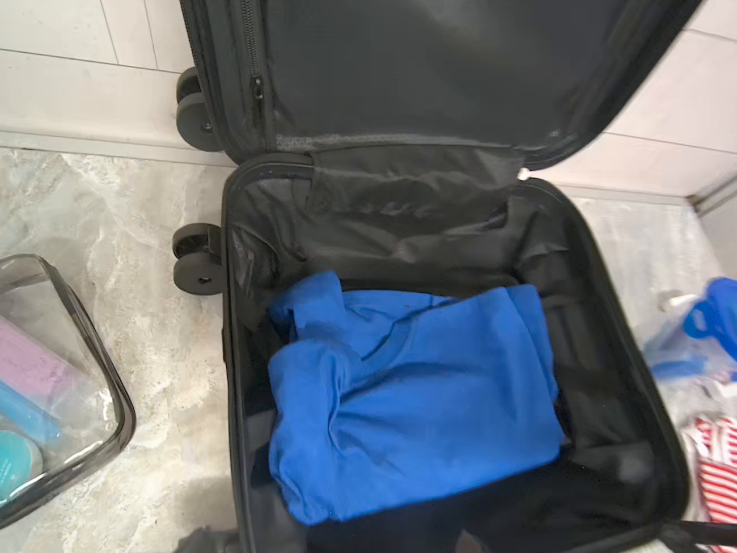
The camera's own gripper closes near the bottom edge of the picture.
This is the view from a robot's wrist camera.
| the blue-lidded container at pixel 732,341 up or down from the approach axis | Down. |
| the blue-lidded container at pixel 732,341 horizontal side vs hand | Right. |
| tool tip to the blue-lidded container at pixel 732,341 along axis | 218 millimetres. |
